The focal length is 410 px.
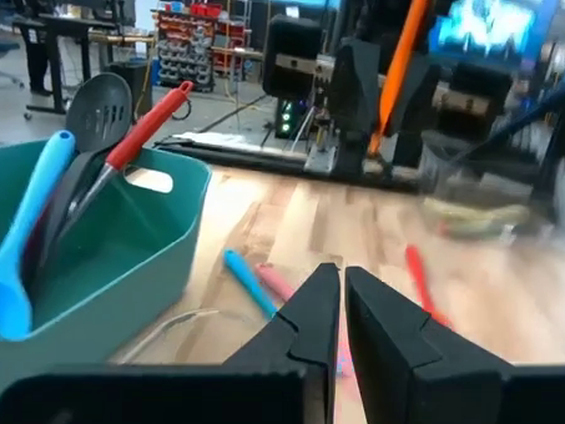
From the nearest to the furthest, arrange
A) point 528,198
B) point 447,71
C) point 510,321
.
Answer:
point 447,71, point 510,321, point 528,198

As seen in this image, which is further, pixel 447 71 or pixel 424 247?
pixel 424 247

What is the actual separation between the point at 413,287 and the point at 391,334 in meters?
0.42

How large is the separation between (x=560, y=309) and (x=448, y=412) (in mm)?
514

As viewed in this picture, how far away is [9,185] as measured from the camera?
16.35 inches

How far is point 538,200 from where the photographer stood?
0.60 metres

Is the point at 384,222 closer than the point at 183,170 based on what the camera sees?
No

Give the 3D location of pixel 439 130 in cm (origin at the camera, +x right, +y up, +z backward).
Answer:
(12.5, 6.5, -31.4)

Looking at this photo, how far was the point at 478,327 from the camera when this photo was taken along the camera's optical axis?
1.354 ft

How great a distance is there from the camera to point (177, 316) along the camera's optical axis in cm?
36.6

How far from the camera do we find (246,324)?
368 mm

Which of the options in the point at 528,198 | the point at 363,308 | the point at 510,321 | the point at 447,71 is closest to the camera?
the point at 363,308

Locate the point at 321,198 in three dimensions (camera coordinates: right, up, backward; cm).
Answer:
(6.3, 2.1, -65.4)

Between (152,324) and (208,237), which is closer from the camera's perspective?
(152,324)

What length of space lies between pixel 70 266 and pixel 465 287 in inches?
17.64

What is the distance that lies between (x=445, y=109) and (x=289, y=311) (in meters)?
0.28

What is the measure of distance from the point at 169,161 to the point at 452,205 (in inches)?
17.22

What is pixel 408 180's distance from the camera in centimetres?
72.9

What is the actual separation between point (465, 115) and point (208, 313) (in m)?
0.28

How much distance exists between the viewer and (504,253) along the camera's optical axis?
1.850 ft

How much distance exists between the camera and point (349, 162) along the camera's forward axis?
2.412 feet

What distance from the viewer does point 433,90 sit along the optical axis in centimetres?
29.4

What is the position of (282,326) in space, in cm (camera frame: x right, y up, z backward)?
(0.0, -2.0, -7.1)
